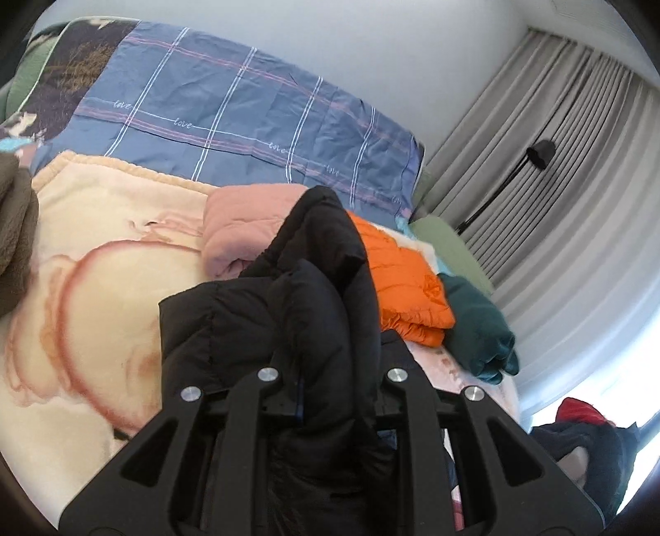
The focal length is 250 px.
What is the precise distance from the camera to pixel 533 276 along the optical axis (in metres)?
0.938

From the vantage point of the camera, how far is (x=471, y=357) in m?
0.445

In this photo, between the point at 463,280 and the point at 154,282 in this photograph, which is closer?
the point at 154,282

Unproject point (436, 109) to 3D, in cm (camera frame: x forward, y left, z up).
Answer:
(124.8, -64.7, 93.6)

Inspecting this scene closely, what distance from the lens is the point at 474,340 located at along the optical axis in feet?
1.490

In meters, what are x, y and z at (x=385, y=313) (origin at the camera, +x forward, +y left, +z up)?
(0.403, -0.090, -0.082)

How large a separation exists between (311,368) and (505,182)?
1.474 metres

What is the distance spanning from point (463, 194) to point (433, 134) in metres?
0.440

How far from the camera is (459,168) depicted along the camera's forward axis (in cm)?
137.0

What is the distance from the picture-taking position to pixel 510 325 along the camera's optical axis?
101.5 cm

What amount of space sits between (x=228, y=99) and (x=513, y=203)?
137.3cm

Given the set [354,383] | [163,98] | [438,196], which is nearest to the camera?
[354,383]

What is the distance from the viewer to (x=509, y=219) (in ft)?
3.450

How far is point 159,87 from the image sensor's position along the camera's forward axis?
1.863 feet

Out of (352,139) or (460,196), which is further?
(460,196)

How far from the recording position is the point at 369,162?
3.577ft

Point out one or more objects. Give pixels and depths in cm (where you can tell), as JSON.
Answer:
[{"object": "cream blanket", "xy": [83, 288]}, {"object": "folded pink garment", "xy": [243, 230], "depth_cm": 31.8}, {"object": "black lamp", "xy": [540, 152]}, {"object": "blue checked sheet", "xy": [247, 107], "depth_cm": 77.0}, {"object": "dark teal garment", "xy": [482, 325], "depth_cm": 46.2}, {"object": "black puffer jacket", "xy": [288, 297], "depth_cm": 9.6}]

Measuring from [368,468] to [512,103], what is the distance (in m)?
1.815
